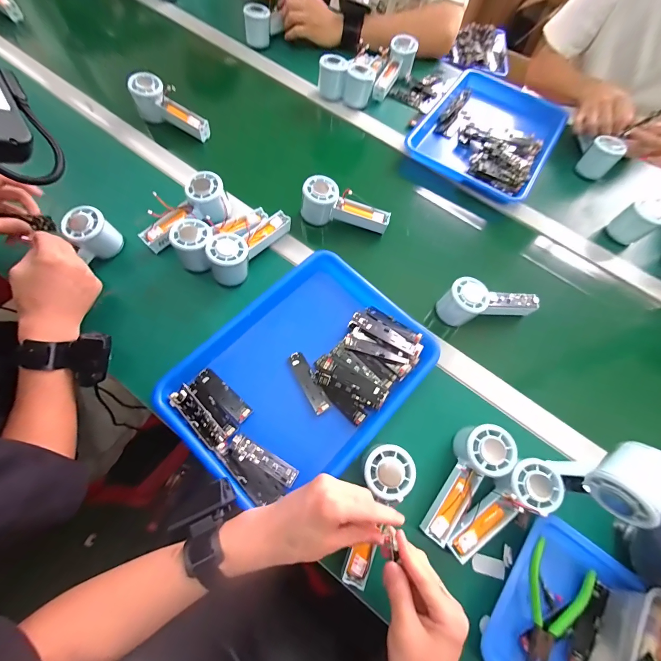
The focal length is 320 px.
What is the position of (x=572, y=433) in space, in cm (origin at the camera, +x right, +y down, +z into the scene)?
(32.8, 14.0, 43.0)

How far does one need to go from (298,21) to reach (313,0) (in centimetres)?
4.9

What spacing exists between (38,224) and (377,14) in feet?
3.117

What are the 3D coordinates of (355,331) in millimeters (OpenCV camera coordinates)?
(36, 1, 464)

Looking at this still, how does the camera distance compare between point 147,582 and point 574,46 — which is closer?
point 147,582

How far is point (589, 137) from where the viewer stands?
2.109 feet

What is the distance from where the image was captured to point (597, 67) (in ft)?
2.463

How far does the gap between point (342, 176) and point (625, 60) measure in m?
0.764

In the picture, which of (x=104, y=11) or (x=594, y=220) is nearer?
(x=594, y=220)

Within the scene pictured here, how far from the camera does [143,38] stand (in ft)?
3.895

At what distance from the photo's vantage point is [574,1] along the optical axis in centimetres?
70.1

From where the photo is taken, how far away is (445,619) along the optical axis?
0.285m

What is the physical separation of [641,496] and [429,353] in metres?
0.248

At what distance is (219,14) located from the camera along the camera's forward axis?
94.2cm

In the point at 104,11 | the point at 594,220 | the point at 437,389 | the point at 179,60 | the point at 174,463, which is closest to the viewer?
the point at 437,389

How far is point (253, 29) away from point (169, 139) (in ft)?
1.100

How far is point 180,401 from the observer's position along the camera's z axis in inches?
16.46

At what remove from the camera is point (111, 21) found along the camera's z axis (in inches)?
45.20

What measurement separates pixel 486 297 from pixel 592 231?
0.337m

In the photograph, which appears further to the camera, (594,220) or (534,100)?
(534,100)

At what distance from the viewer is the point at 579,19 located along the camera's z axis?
0.711 m

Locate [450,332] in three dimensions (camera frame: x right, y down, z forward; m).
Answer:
(0.205, 0.004, 0.541)

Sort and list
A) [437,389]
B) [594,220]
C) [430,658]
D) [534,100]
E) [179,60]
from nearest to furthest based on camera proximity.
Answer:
[430,658] → [437,389] → [594,220] → [534,100] → [179,60]
